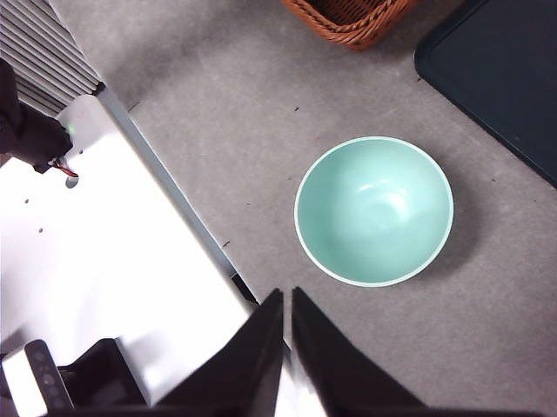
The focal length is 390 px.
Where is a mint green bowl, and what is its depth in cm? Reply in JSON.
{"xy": [374, 204], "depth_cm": 35.4}
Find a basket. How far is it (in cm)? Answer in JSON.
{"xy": [364, 29], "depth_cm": 33.7}
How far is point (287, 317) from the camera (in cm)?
35.3
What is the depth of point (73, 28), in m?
0.560
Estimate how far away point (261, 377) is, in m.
0.079
